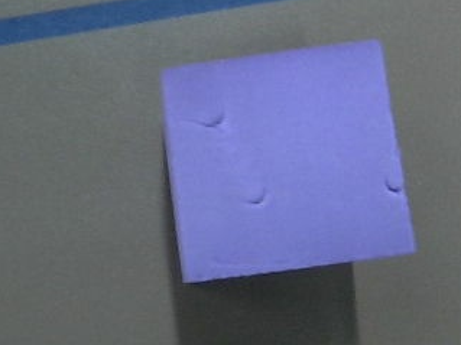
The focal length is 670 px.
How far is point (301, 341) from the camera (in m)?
0.235
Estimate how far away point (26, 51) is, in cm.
24.8
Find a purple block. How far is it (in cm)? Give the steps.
Location: (285, 169)
Opposite edges: (170, 176), (397, 145)
Size in the image = √((397 - 170)² + (176 - 145)²) = 229 px
True size ≈ 6.1 cm
Depth = focal length · true size / size in the image = 670 · 6.1 / 229 = 17.8 cm
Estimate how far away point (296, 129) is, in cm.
18.1
